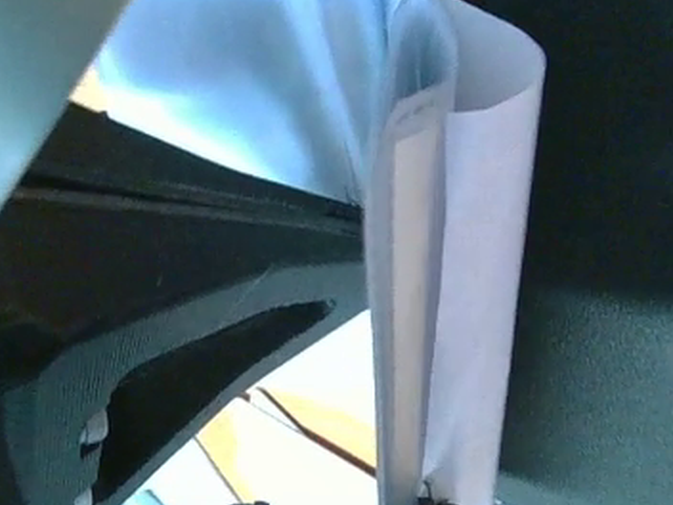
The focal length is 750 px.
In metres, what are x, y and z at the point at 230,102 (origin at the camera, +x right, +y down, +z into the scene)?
(-0.019, -0.027, 0.136)

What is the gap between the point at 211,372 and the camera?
12.3cm

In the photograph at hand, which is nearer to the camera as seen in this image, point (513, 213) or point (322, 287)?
point (513, 213)

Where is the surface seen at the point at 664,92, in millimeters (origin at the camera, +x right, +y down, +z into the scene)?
(41, -20, 94)

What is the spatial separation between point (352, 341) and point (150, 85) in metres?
0.070

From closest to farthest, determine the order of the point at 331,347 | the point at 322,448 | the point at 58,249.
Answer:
the point at 58,249
the point at 331,347
the point at 322,448

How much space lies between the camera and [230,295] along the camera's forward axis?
9.4 cm

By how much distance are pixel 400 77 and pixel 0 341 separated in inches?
2.51

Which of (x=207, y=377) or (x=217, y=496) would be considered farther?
(x=217, y=496)

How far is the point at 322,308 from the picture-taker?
0.129 metres

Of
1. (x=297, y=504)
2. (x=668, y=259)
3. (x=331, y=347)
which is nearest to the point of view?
(x=668, y=259)

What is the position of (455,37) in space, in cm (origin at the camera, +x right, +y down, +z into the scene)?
(1.5, -2.8, 9.8)

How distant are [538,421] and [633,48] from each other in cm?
7.1

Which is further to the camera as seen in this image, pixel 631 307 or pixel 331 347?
pixel 331 347

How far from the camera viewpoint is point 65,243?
8.0 cm

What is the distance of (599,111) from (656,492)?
0.221ft

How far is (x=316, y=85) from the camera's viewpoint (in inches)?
4.82

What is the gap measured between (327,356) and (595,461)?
0.070 metres

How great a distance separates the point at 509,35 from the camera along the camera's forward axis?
95 mm

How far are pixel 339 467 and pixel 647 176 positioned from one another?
12.8 centimetres

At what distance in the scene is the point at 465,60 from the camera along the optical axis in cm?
9.5

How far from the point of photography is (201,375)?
12.3 centimetres

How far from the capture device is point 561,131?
10.6cm
